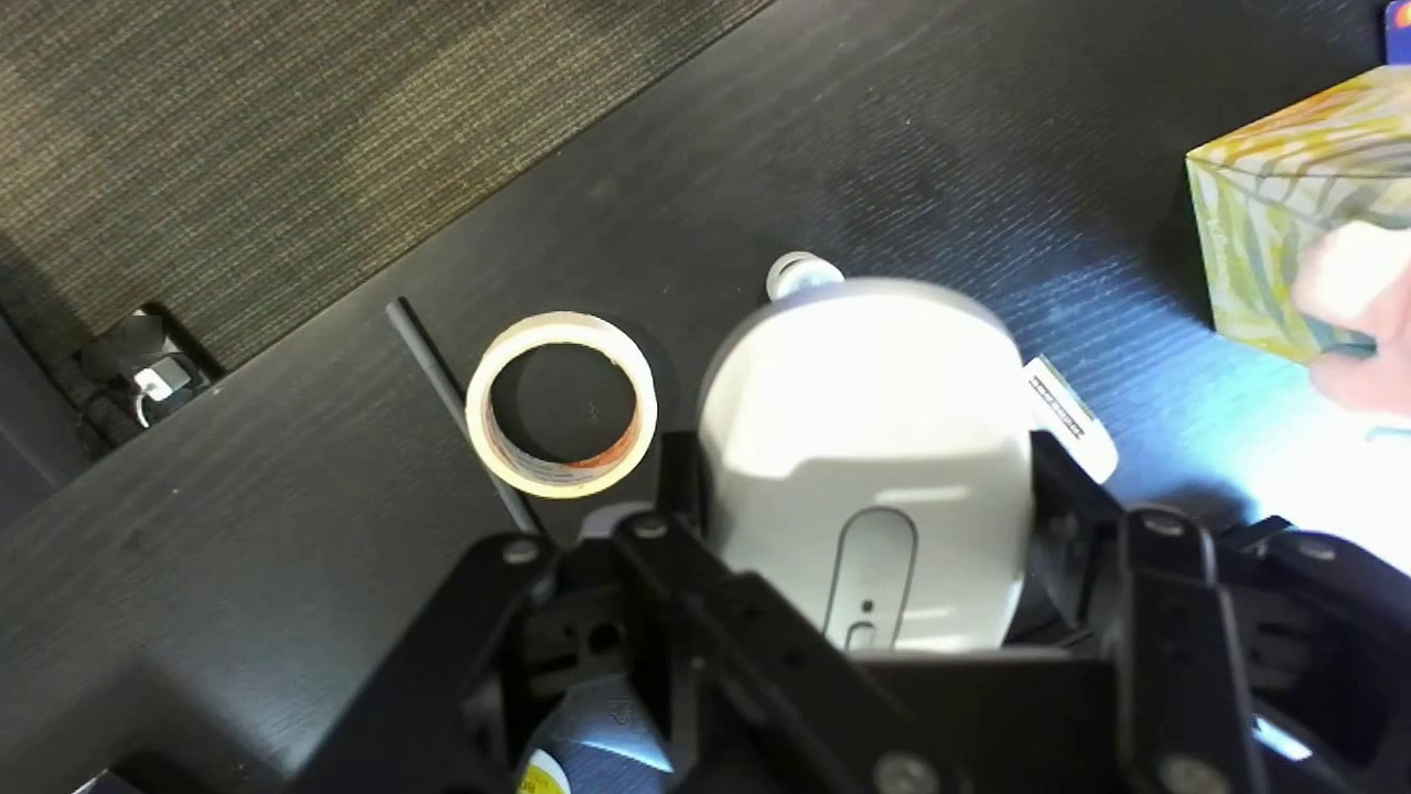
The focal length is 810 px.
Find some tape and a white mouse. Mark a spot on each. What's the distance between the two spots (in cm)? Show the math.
Tape: at (559, 332), depth ≈ 38.8 cm
White mouse: at (872, 440), depth ≈ 14.2 cm
Difference in the image plane ≈ 10.8 cm
Depth difference = 38.8 - 14.2 = 24.6 cm
Distance = √(difference in the image plane² + depth difference²) = √(10.8² + 24.6²) = 26.9 cm
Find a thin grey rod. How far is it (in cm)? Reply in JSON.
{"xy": [423, 353], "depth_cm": 40.4}
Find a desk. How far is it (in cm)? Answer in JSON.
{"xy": [276, 551], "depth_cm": 43.7}
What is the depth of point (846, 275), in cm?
41.9
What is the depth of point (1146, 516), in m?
0.13
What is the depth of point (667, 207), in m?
0.40
